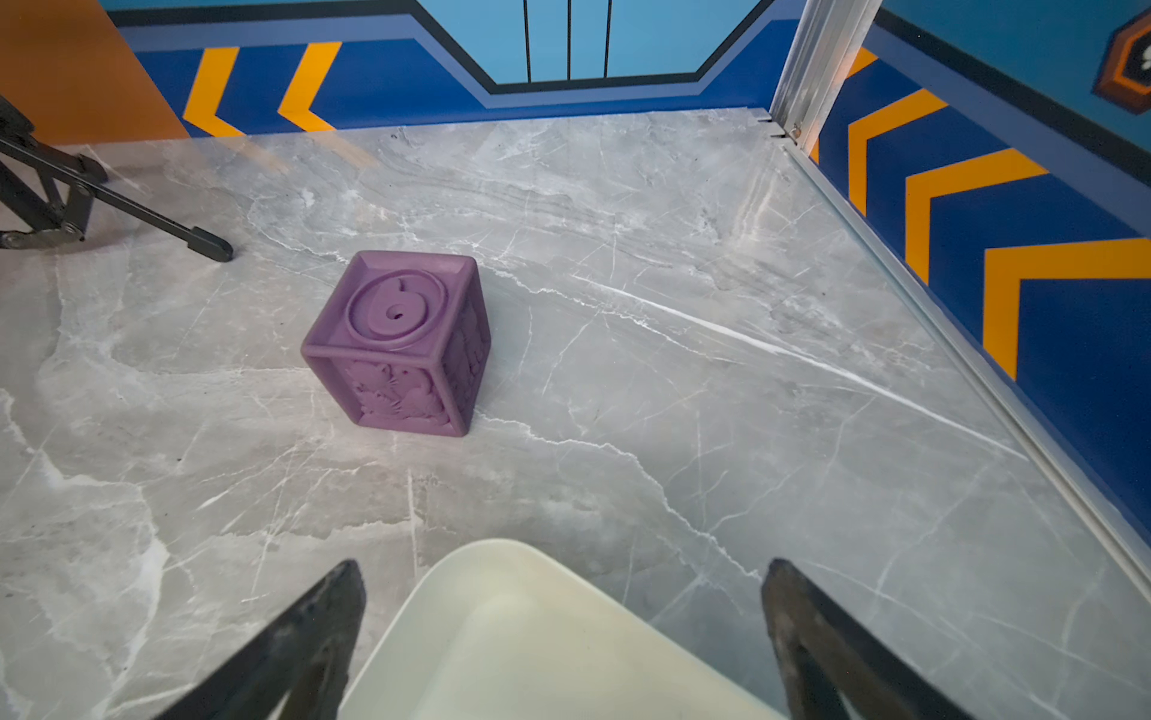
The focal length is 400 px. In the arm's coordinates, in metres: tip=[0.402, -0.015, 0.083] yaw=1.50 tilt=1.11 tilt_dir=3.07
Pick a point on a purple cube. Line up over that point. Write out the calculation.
Purple cube: pixel (398, 342)
Where the gripper would land: (564, 615)
Gap right in the picture ≈ -0.064 m
Gap up in the picture ≈ 0.078 m
Picture right, in the arm's axes = (cos(yaw), sin(yaw)) = (cos(1.50), sin(1.50)) = (0.071, 0.997)
Picture up, in the arm's axes = (-sin(yaw), cos(yaw)) = (-0.997, 0.071)
Move = gap right × picture right + gap up × picture up = -0.064 × (0.071, 0.997) + 0.078 × (-0.997, 0.071) = (-0.082, -0.058) m
Goal = tip + move = (0.402, -0.015) + (-0.082, -0.058) = (0.320, -0.073) m
Distance to move = √((-0.082)² + (-0.058)²) = 0.100 m
Lined up before the move (within 0.02 m)? 0.100 ≥ 0.02, so no
